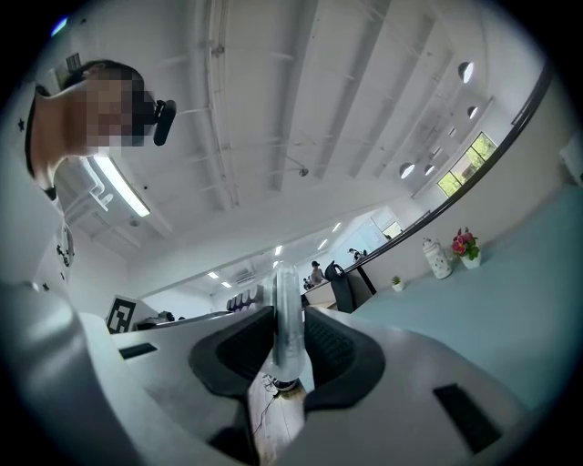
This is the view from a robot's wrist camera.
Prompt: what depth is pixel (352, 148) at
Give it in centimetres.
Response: 323.0 centimetres

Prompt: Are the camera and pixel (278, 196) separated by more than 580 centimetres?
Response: no

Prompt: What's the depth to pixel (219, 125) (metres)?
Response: 1.405 metres

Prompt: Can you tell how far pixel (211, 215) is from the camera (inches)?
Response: 108.3 inches

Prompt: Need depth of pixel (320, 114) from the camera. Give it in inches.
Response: 86.6 inches

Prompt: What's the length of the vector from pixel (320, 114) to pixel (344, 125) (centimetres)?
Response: 64.6 centimetres

